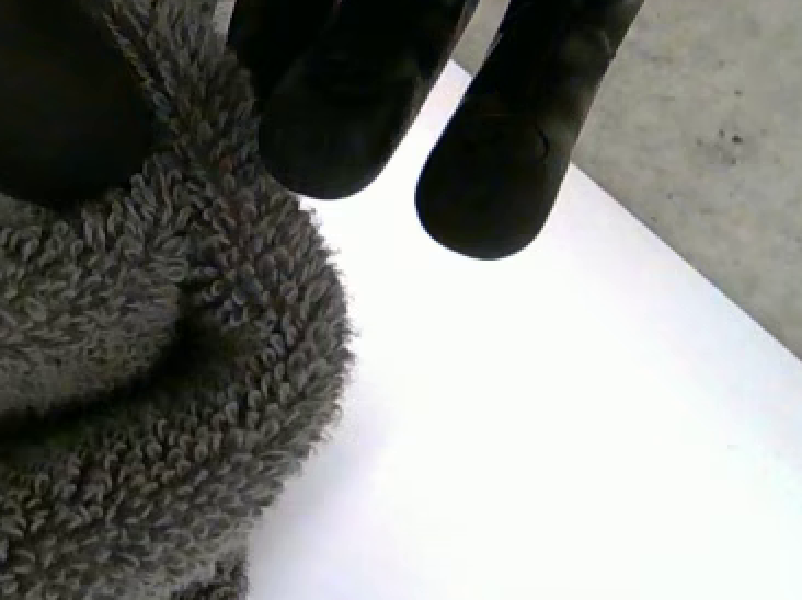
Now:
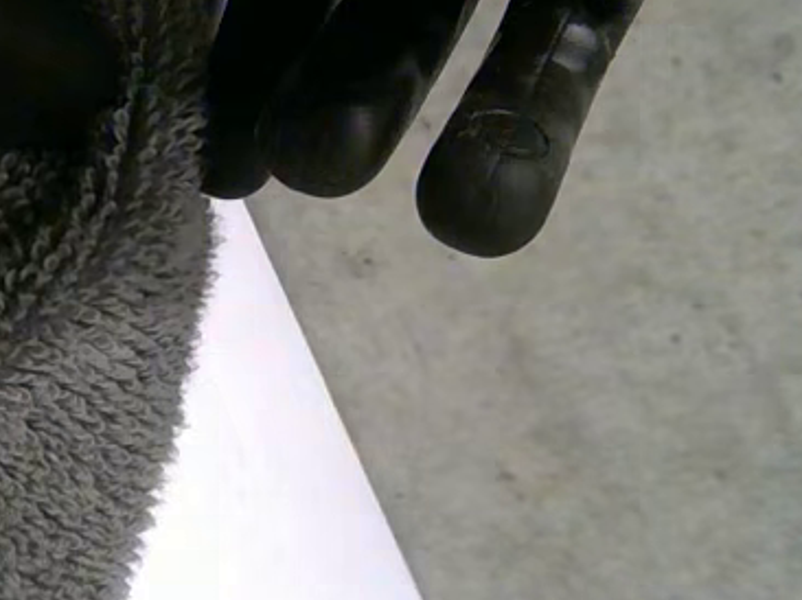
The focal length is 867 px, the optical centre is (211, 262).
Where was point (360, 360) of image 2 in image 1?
[778, 262]
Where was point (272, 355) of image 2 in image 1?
[671, 292]
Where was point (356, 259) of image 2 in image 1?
[720, 143]
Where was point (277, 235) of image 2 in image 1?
[601, 158]
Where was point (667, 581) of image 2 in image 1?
out of view
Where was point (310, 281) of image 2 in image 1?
[667, 194]
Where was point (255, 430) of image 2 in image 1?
[704, 385]
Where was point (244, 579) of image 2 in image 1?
out of view
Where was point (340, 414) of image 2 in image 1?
[779, 340]
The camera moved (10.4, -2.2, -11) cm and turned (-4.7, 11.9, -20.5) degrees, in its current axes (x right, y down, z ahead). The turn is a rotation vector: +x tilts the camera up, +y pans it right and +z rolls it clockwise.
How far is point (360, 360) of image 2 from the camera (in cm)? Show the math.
Same point in image 1: (778, 262)
Lens distortion: small
Without the rotation = (778, 262) rotated by (4.7, -11.9, 20.5) degrees = (531, 344)
Disparity in x = 531 - 360 = 171 px
Pixels from centre = 531 - 211 = 320 px
Depth = (focal length × move right - pixels from centre × move ahead) / disparity = (867 × 10.4 - 320 × (-11)) / 171 = (9016.8 - (-3520)) / 171 = 12536.8 / 171 = 73.3 cm
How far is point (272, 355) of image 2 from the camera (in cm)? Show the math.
Same point in image 1: (671, 292)
Lens distortion: small
Without the rotation = (671, 292) rotated by (4.7, -11.9, 20.5) degrees = (438, 338)
Disparity in x = 438 - 272 = 166 px
Pixels from centre = 438 - 211 = 227 px
Depth = (focal length × move right - pixels from centre × move ahead) / disparity = (867 × 10.4 - 227 × (-11)) / 166 = (9016.8 - (-2497)) / 166 = 11513.8 / 166 = 69.4 cm
